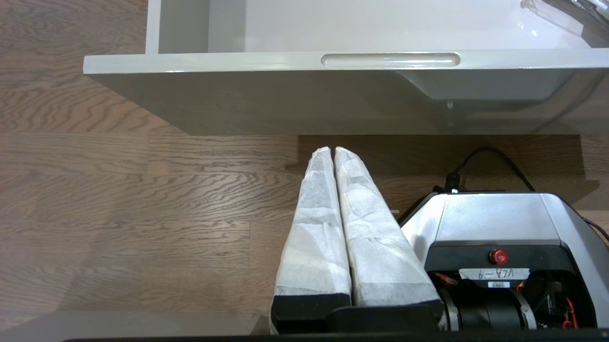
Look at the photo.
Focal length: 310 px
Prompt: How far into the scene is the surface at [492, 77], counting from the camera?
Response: That's 292 millimetres.

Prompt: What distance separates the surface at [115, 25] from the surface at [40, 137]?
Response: Estimated: 421 millimetres.

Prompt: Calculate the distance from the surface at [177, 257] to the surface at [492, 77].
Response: Straight line: 858 millimetres.

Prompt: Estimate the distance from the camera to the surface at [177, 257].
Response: Around 874 millimetres.

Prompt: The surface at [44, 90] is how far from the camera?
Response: The depth is 965 millimetres.

